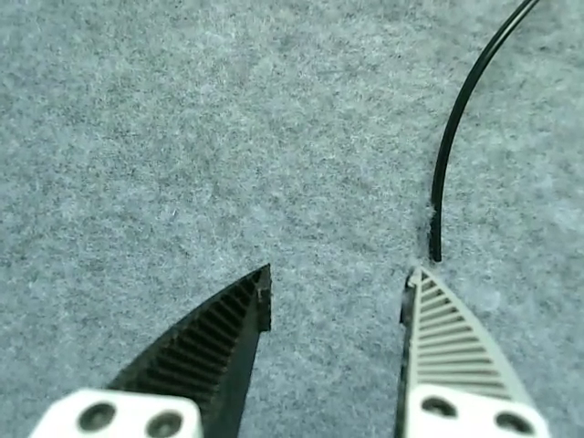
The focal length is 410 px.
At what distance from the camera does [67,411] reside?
2.84 inches

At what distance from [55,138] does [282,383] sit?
0.458 ft

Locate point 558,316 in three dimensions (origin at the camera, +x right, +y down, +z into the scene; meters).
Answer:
(0.104, 0.037, 0.160)

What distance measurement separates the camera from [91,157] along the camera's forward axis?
0.174 metres

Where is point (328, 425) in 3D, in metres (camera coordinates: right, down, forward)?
(0.015, 0.081, 0.164)

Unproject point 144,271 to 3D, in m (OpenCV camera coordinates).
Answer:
(-0.060, 0.021, 0.170)

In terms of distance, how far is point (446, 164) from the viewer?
0.159 m

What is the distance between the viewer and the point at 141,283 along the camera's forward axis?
0.558 ft

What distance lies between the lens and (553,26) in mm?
165

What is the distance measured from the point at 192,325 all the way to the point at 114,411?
3.0cm

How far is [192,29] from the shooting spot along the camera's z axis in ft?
0.572

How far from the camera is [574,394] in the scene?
15.8 cm

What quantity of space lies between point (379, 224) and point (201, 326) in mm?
89

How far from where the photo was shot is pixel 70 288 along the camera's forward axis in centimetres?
17.2

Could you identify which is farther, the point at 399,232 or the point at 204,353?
the point at 399,232

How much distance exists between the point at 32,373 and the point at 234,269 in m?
0.095

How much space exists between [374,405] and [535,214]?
0.321ft

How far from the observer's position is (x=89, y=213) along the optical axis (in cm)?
17.3

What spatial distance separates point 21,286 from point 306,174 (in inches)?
5.06

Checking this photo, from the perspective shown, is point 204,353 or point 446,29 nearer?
point 204,353
